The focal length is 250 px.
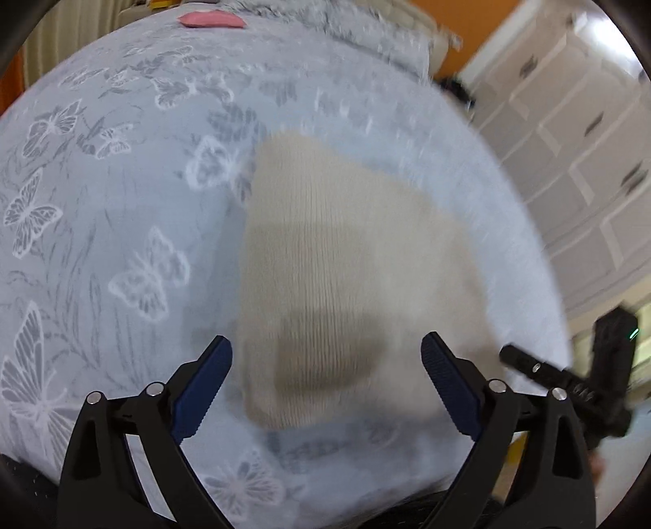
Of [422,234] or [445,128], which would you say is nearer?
[422,234]

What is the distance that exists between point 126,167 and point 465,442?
1.614 feet

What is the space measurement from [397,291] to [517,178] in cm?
178.4

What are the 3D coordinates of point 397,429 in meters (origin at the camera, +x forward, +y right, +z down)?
(0.190, 0.067, 0.153)

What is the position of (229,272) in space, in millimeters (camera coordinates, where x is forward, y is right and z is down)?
(199, -79, 6)

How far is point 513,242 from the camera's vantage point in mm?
511

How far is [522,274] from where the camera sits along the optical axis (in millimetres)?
464

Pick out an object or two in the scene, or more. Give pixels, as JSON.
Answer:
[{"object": "butterfly-print bedspread", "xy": [102, 211]}, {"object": "pillows", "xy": [346, 37]}, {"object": "folded beige knit garment", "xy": [346, 245]}]

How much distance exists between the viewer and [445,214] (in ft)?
1.256

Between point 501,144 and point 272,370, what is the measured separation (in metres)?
2.130

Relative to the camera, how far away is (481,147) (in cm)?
86.9

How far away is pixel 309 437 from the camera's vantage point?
0.162m

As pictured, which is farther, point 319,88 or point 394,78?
point 394,78

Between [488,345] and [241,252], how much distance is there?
34.3cm

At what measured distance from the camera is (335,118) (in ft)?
1.287

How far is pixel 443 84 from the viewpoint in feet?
5.254

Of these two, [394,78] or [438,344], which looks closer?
[438,344]

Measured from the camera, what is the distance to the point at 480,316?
0.311 m
